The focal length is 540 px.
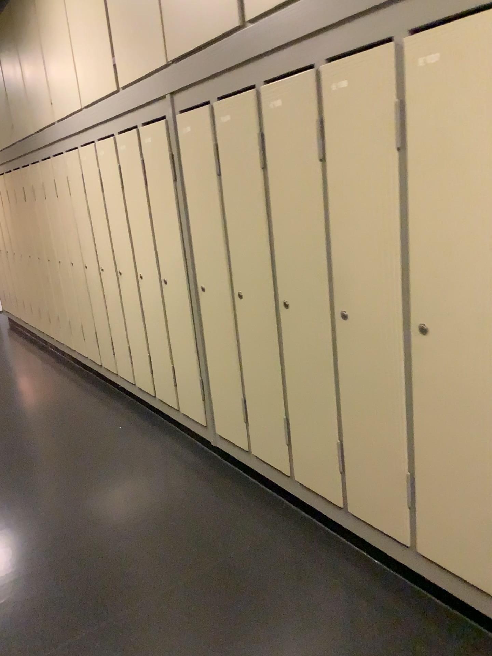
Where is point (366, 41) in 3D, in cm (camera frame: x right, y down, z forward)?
(35, -80, 155)

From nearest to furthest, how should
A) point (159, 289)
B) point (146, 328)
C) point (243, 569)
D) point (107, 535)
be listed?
point (243, 569) < point (107, 535) < point (159, 289) < point (146, 328)

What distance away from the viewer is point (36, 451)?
3.23 metres

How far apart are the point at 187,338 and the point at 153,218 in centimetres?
67

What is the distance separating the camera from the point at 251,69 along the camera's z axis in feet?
6.50

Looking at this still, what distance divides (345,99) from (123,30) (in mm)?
1620

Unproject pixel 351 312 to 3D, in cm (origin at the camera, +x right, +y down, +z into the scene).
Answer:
(36, -3, 183)

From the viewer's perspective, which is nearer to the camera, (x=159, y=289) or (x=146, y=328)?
(x=159, y=289)

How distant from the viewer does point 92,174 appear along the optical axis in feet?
11.6

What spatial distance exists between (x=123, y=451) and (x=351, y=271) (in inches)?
75.6

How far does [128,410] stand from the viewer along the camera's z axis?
145 inches

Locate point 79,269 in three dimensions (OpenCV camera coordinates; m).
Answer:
(-1.26, -0.40, 4.16)

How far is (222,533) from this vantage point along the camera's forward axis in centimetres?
229

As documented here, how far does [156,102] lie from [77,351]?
269 centimetres

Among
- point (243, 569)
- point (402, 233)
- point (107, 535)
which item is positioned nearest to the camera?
point (402, 233)

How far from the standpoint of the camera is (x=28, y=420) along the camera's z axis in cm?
368

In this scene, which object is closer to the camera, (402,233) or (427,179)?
(427,179)

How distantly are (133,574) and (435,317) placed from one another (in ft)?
4.89

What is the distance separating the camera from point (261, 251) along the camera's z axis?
2.17m

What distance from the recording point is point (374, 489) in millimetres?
1931

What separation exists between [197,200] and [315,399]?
3.50 feet

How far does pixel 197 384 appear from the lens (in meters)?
2.91

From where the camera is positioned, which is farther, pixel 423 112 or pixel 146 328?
pixel 146 328
